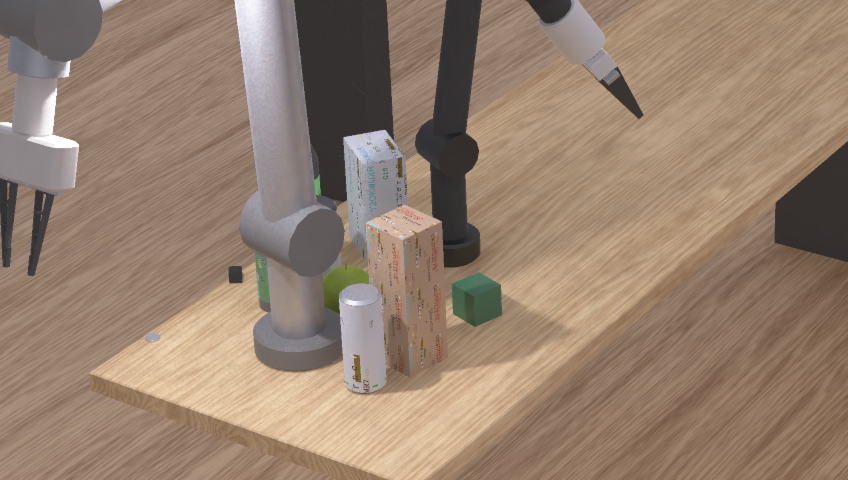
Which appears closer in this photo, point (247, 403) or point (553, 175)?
point (247, 403)

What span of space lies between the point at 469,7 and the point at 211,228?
1.923 meters

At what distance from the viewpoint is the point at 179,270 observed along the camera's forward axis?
4.881 metres

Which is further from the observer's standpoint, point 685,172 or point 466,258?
point 685,172

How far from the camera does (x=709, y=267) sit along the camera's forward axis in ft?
15.748

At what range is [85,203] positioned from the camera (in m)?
5.161

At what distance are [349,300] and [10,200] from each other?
0.449 m

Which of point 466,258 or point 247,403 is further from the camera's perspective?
point 466,258

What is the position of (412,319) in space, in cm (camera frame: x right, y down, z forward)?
(-1.4, 10.0, 306.2)

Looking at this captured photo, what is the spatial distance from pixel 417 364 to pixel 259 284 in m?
0.278

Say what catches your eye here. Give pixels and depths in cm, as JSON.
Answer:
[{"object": "can", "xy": [362, 338], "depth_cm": 302.3}]

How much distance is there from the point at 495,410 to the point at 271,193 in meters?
0.386

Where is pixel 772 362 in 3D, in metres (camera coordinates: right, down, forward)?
(0.639, 0.225, 4.473)

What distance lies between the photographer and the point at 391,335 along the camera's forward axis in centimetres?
309.2

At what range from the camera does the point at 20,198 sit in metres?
5.195

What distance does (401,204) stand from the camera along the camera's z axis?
333.5 centimetres

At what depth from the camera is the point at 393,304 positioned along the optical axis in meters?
3.065

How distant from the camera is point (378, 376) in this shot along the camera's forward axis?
10.028ft
